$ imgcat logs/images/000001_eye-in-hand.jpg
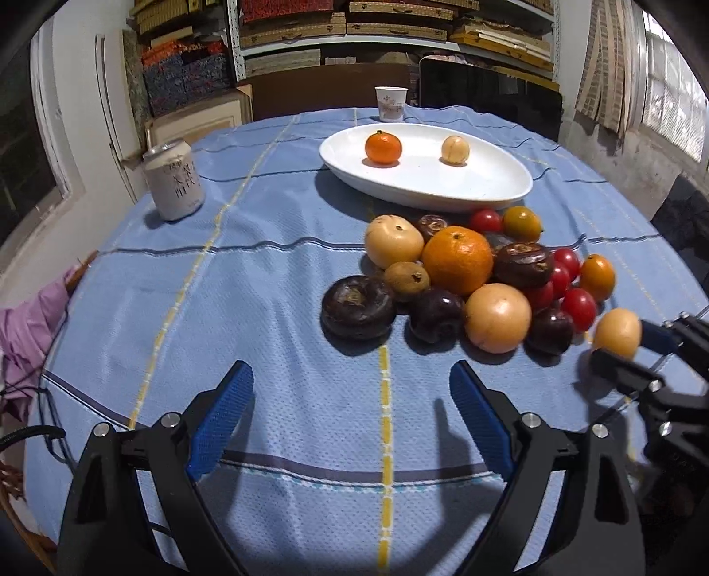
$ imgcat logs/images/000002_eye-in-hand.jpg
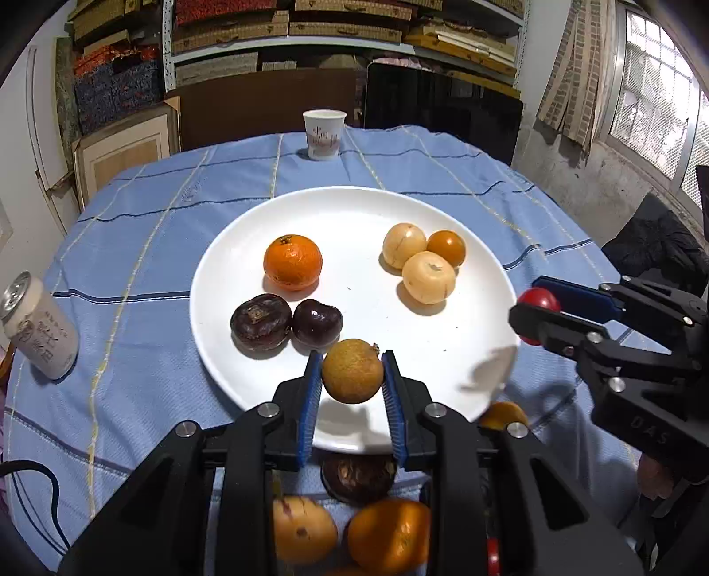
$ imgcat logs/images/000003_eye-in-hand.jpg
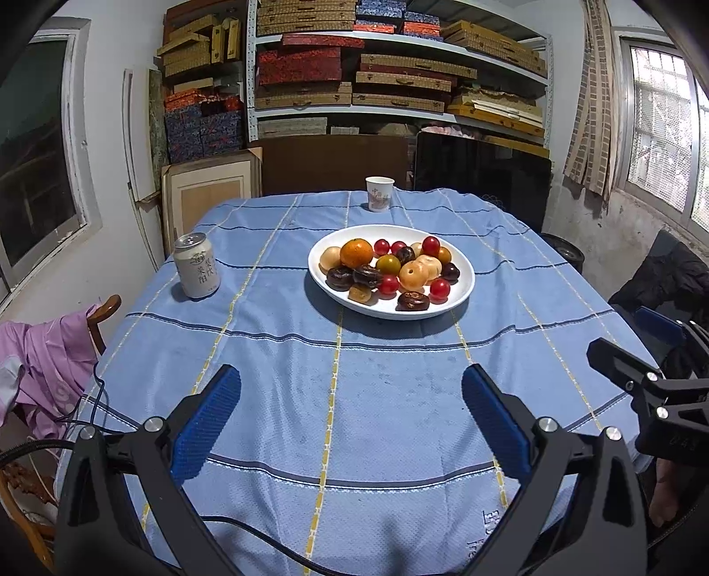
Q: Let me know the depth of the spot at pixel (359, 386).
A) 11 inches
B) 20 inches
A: A)
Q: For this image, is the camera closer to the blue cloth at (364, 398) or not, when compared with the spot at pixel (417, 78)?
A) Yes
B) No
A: A)
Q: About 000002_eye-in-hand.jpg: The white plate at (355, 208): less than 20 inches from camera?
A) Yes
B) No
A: A)
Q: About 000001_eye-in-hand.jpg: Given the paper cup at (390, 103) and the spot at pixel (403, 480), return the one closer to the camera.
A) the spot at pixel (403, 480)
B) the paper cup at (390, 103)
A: A)
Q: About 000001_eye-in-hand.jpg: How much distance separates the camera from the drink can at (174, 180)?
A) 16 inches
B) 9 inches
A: B)
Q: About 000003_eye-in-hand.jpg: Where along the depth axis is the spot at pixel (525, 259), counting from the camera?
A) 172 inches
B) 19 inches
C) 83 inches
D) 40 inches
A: B)
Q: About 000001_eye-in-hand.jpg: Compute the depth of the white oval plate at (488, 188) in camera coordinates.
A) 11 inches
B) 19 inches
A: A)
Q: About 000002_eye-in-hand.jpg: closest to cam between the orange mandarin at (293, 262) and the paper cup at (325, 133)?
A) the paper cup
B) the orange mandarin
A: B)
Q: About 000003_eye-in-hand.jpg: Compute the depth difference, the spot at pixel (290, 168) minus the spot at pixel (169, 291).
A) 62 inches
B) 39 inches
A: B)
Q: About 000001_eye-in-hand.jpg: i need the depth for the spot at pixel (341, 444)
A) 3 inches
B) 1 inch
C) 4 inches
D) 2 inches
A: C)
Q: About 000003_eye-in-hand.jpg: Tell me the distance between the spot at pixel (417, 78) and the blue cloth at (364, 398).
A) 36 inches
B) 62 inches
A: B)
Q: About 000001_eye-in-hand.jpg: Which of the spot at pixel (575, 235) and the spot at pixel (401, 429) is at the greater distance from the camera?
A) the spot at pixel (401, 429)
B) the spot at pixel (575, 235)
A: B)
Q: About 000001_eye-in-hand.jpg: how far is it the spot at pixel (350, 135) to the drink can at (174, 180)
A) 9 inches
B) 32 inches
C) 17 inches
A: A)
